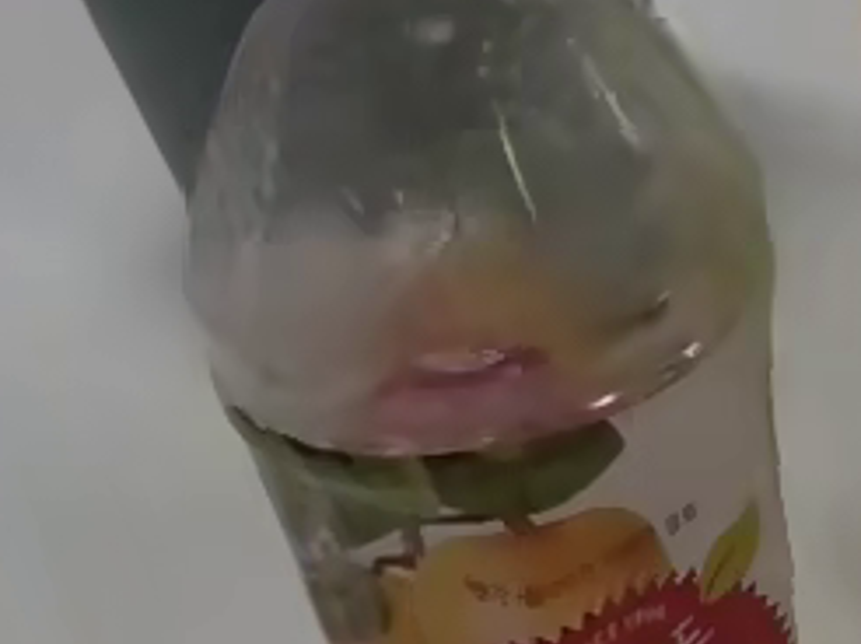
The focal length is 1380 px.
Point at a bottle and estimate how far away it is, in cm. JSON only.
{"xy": [491, 313], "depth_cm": 13.7}
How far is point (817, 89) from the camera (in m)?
0.533
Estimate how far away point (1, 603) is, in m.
0.366
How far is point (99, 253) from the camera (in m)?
0.539
